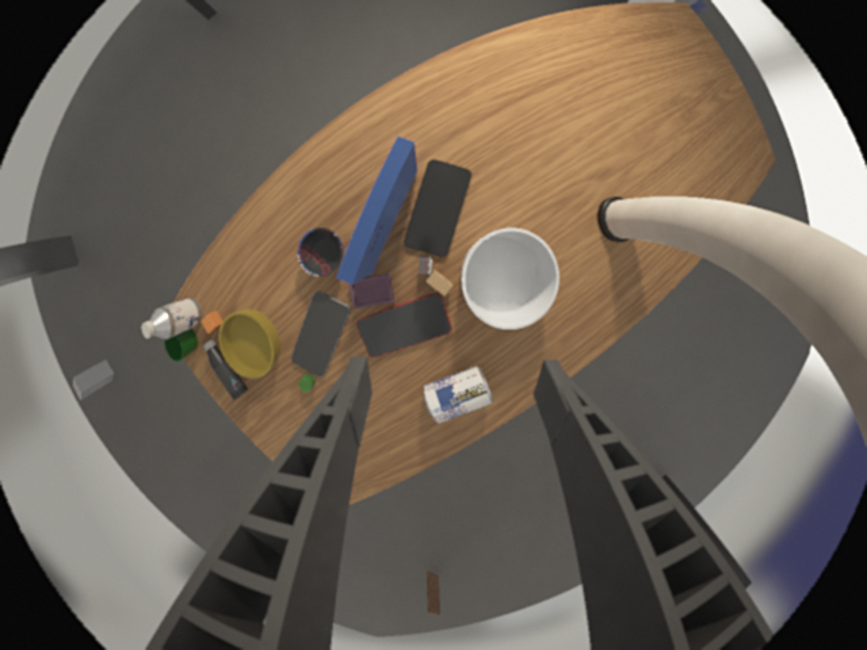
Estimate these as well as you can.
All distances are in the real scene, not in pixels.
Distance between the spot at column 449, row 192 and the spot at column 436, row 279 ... 15.0 centimetres
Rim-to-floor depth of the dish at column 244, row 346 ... 3.1 centimetres
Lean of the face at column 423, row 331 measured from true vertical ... 90°
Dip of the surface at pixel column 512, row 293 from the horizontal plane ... 0°
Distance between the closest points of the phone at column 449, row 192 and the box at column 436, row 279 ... 2.3 centimetres
